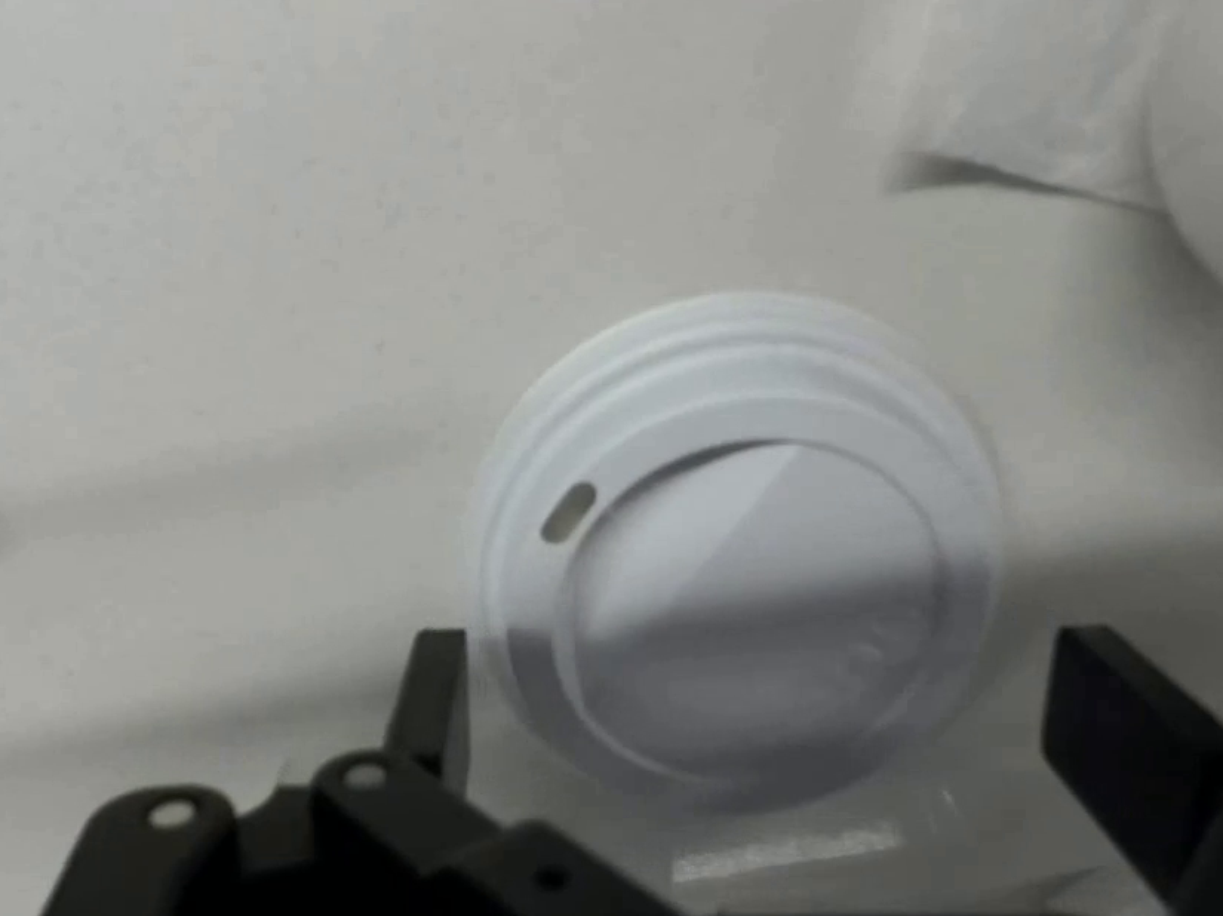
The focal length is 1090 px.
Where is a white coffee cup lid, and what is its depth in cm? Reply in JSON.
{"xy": [738, 494], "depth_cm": 17.6}
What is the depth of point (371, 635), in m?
0.187
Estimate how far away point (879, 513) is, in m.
0.178
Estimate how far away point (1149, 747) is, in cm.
13.2
